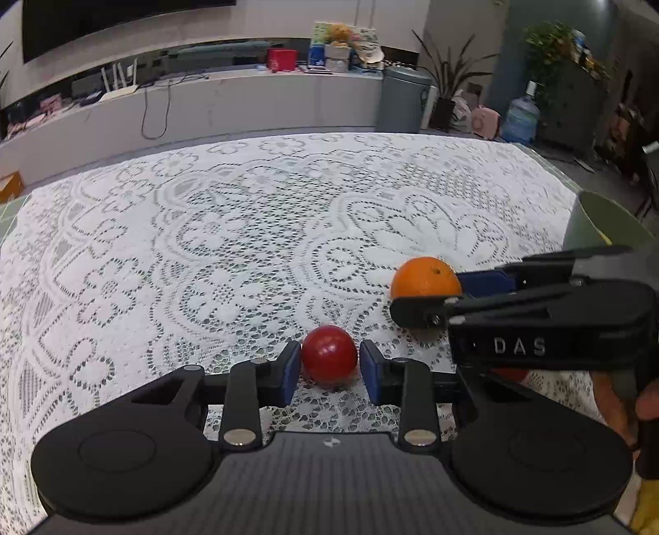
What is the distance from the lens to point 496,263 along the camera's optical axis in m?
0.258

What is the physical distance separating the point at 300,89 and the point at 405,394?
1631 millimetres

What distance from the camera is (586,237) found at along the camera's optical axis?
0.621 ft

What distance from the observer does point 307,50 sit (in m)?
1.447

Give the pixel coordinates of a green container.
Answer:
[601, 224]

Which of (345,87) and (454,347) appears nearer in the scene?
(454,347)

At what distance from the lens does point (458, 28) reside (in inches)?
58.34

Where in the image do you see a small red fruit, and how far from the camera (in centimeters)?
(330, 355), 15.4 centimeters

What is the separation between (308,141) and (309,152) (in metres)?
0.034

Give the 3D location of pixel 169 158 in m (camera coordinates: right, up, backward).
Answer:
(-0.208, 0.150, -0.338)

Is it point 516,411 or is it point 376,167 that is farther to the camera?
point 376,167

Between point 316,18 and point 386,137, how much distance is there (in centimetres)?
150.3

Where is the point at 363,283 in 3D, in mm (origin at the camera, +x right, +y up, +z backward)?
(24, -6, -222)

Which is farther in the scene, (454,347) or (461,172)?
(461,172)

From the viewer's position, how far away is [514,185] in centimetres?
39.7

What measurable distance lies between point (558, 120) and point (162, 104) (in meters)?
3.122

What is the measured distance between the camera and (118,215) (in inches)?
9.86

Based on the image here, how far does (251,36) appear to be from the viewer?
125.7 cm

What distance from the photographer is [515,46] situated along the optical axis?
1.646 meters
